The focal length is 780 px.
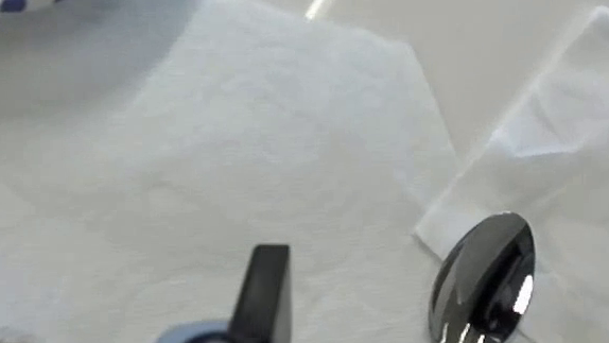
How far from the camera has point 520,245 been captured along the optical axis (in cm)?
26.6

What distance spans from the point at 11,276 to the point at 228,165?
2.97 inches

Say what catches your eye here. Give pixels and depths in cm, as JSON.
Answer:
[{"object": "spoon", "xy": [474, 308], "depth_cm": 26.5}]

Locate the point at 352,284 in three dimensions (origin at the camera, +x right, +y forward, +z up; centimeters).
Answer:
(1.7, 26.8, -3.9)

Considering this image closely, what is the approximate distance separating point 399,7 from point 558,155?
0.08 m

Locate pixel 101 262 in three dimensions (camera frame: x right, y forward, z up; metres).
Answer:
(-0.064, 0.251, -0.029)

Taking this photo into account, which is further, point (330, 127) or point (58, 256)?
point (330, 127)

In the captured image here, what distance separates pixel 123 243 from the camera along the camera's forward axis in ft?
0.83

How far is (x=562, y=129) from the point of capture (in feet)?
0.95

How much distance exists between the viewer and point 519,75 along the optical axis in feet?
0.96

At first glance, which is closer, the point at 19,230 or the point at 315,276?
the point at 19,230

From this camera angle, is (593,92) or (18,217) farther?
(593,92)

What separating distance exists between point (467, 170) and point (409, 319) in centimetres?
5.8

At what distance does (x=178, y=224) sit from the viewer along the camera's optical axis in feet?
0.84

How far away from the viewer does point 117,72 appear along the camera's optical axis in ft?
0.85

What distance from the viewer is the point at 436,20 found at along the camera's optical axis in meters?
0.29

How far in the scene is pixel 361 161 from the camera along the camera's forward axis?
273 mm
